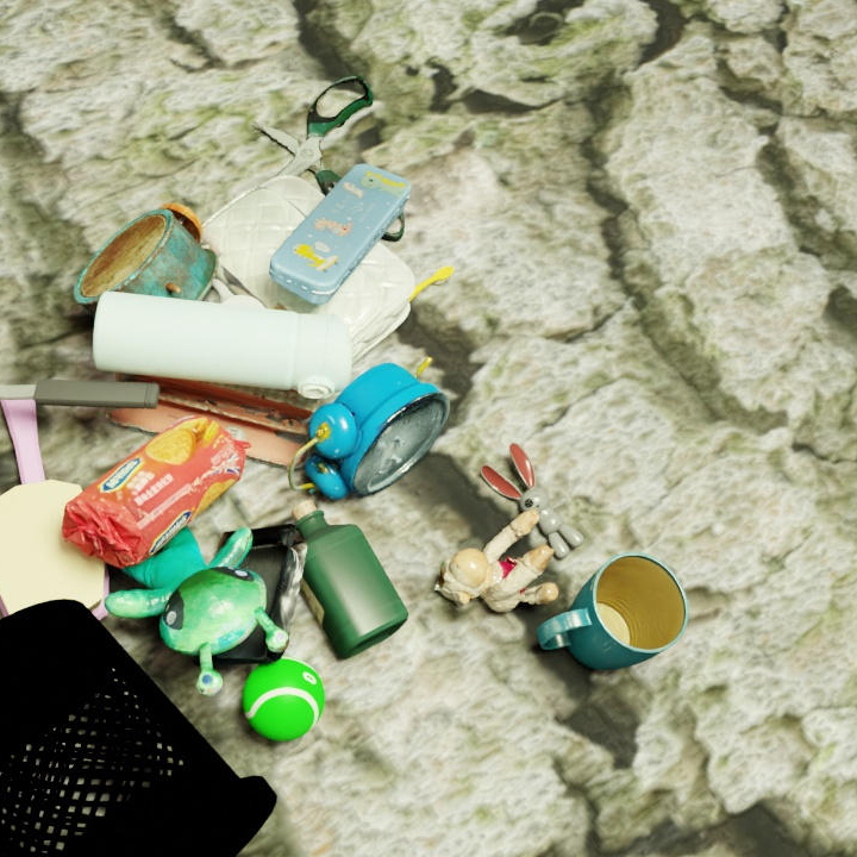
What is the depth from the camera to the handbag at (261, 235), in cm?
103.0
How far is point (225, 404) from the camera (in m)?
0.945
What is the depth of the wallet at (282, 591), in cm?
88.7
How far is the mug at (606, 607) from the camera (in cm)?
92.3
